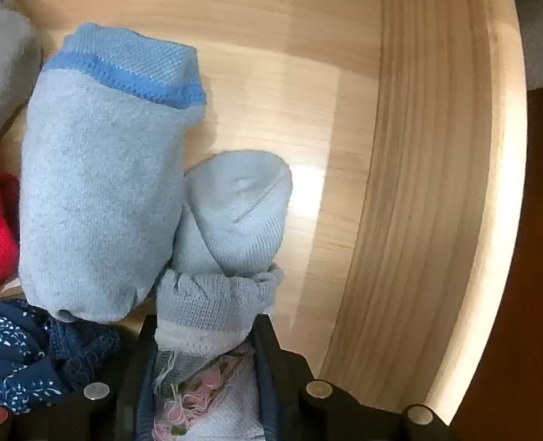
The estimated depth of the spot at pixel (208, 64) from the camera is 15 cm.
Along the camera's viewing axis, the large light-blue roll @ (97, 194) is 9 cm out.
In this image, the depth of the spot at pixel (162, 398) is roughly 9 cm.
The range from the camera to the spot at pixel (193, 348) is 10 cm.
